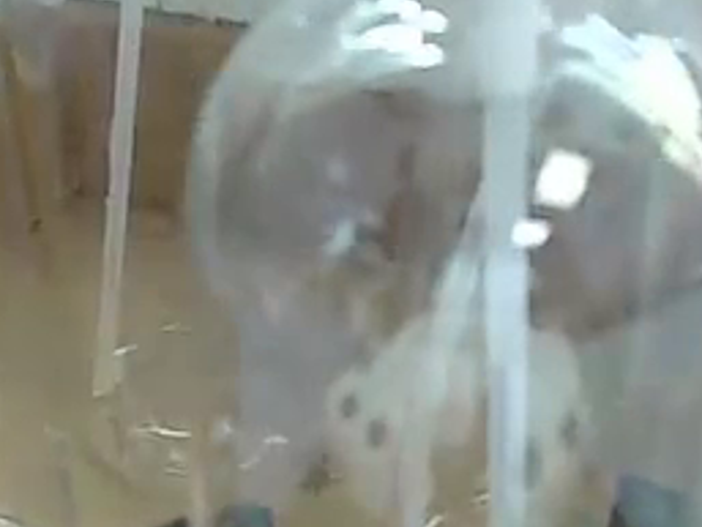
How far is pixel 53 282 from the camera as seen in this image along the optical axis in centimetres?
23.3

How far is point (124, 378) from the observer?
21.0cm

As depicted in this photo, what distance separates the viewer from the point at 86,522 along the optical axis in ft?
0.60

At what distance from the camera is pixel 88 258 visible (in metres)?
0.24

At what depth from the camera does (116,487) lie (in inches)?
7.48

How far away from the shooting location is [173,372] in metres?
0.21

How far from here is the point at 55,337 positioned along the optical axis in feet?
0.72
